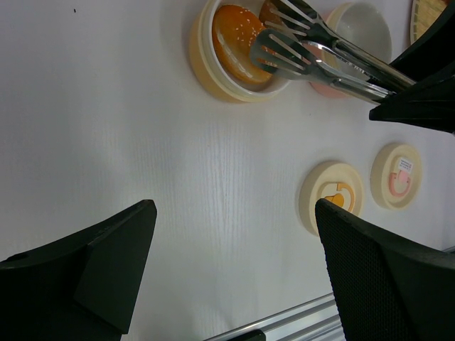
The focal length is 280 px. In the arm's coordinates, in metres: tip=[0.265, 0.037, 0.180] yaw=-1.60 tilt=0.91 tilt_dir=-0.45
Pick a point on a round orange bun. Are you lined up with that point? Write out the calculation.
Round orange bun: at (236, 28)
Going straight down, the gripper lands at: (163, 180)
Error right in the image: about 0.059 m
Error up in the image: about 0.146 m
Image right, in the arm's axes = (cos(yaw), sin(yaw)) = (cos(-1.60), sin(-1.60)) = (-0.029, -1.000)
Image up, in the arm's axes = (-sin(yaw), cos(yaw)) = (1.000, -0.029)
Move = error right * image right + error up * image up = 0.059 * (-0.029, -1.000) + 0.146 * (1.000, -0.029) = (0.144, -0.063) m
Target = tip + move = (0.265, 0.037) + (0.144, -0.063) = (0.409, -0.026) m
Distance to move = sqrt(0.144^2 + (-0.063)^2) = 0.157 m
Lined up (within 0.02 m)? 0.157 >= 0.02, so no
